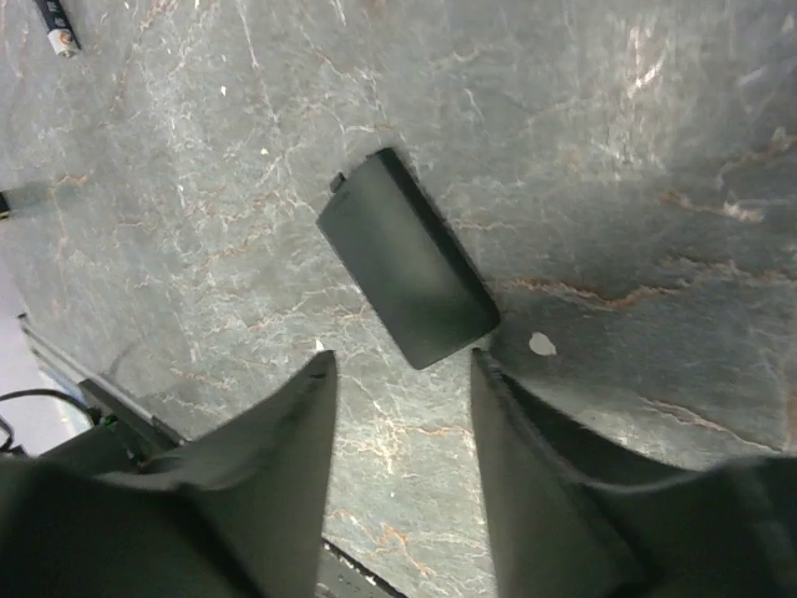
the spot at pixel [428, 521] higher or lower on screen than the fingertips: Lower.
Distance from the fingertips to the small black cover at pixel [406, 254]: 3 cm.
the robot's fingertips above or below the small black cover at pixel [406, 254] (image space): Below.
